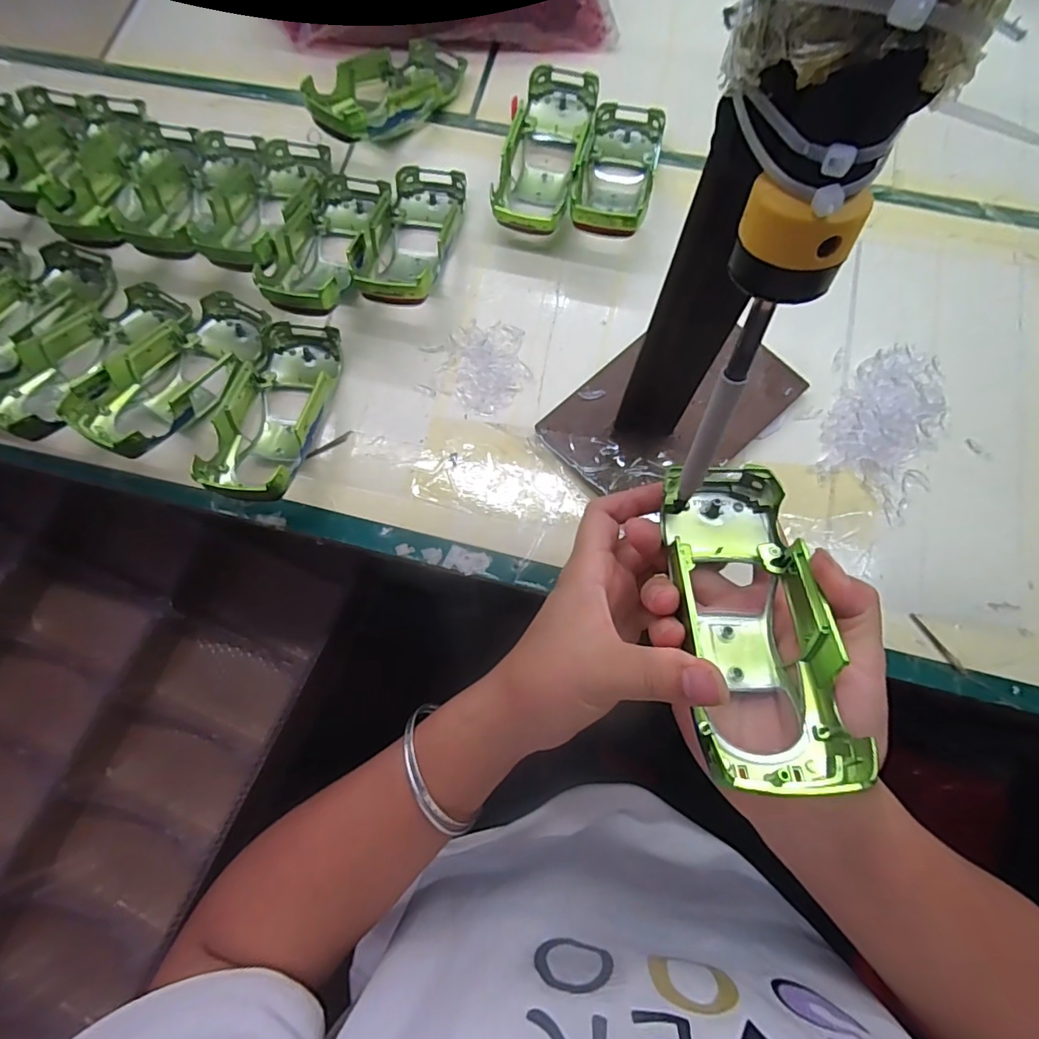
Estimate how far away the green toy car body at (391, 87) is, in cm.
39.6
